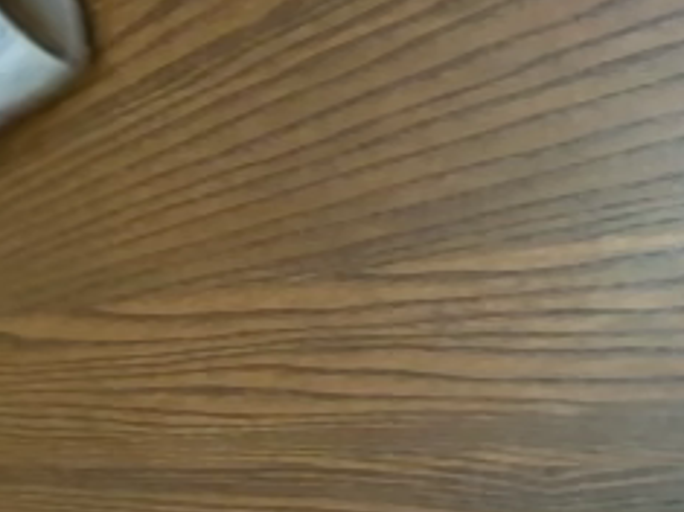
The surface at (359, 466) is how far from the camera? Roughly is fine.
35 cm
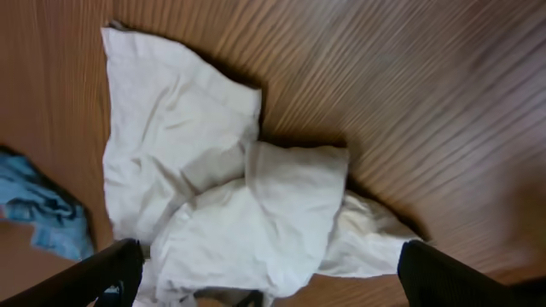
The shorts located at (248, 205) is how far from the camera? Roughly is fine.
26 cm
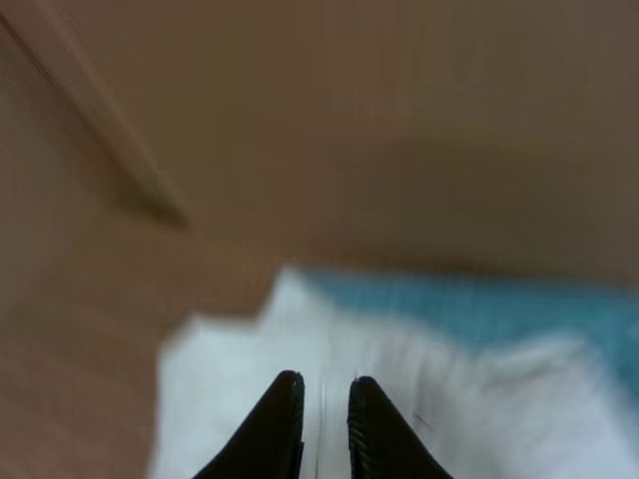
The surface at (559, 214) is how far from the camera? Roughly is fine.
24 cm
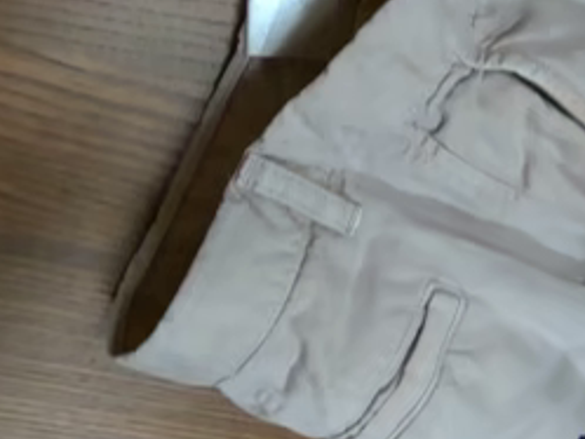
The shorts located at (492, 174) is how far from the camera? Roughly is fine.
30 cm
